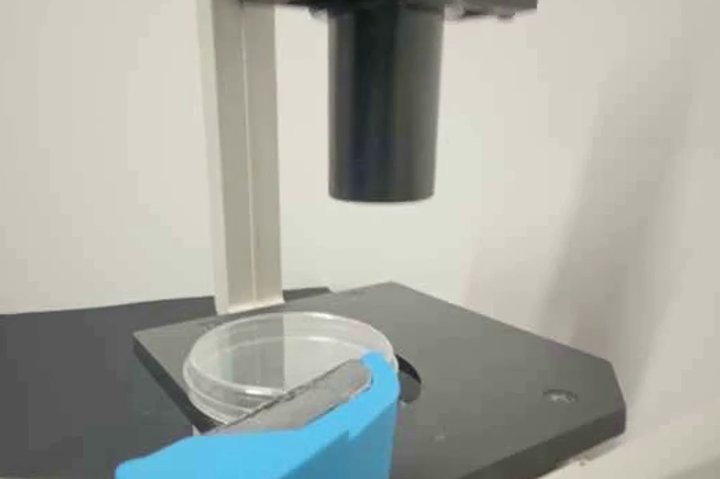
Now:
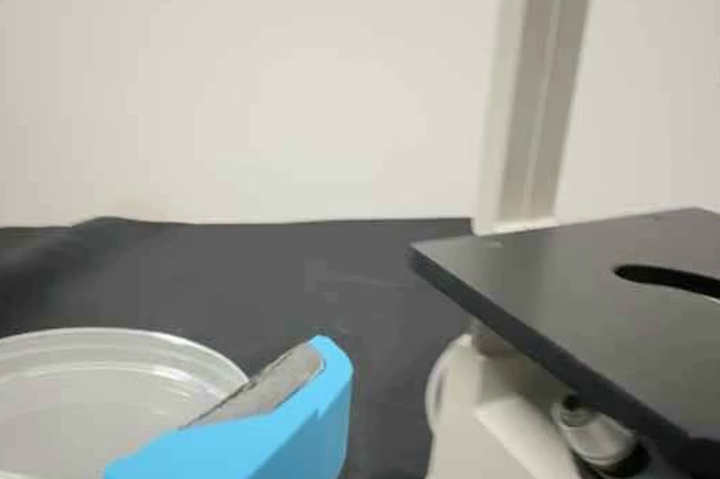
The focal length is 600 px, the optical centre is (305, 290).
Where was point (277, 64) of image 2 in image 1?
[83, 155]
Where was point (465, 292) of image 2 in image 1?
[162, 376]
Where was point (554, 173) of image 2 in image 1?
[275, 259]
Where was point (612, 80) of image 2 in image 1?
hidden
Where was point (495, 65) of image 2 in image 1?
[209, 172]
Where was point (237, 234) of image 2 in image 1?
[52, 322]
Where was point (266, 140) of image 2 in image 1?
[78, 227]
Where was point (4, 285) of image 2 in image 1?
out of view
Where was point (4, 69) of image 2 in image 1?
out of view
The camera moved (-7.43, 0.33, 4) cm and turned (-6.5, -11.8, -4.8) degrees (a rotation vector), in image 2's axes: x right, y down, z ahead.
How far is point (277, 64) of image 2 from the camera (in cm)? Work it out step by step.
In image 1: (83, 155)
Lens distortion: small
Without the rotation = (83, 155) rotated by (6.5, 11.8, 4.8) degrees = (225, 77)
Shift in x = 225 - 277 = -52 px
Pixels from centre = 225 - 305 = -80 px
Depth = (focal length * move right - pixels from centre * move ahead) / shift = (600 * (-7.43) - (-80) * 4) / (-52) = (-4458 - (-320)) / (-52) = -4138 / (-52) = 79.6 cm
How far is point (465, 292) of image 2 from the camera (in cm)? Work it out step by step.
In image 1: (162, 376)
Lens distortion: small
Without the rotation = (162, 376) rotated by (6.5, 11.8, 4.8) degrees = (285, 299)
Shift in x = 285 - 465 = -180 px
Pixels from centre = 285 - 305 = -20 px
Depth = (focal length * move right - pixels from centre * move ahead) / shift = (600 * (-7.43) - (-20) * 4) / (-180) = (-4458 - (-80)) / (-180) = -4378 / (-180) = 24.3 cm
